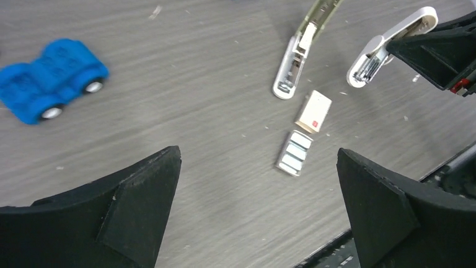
Question: Can you see if the blue toy car is left of the fingertips?
Answer: Yes

Question: Is the box seen at (x=314, y=110) left or right of the robot hand? Tell me briefly.
Answer: The box seen at (x=314, y=110)? right.

Question: How far forward must the end effector still travel before its fingertips draw even with the blue toy car? Tell me briefly.
Answer: Looks like 0.12 m.

Question: how much further does the gripper need to advance to be level with the box seen at (x=314, y=110)
Tell me briefly.
Answer: Approx. 0.17 m.

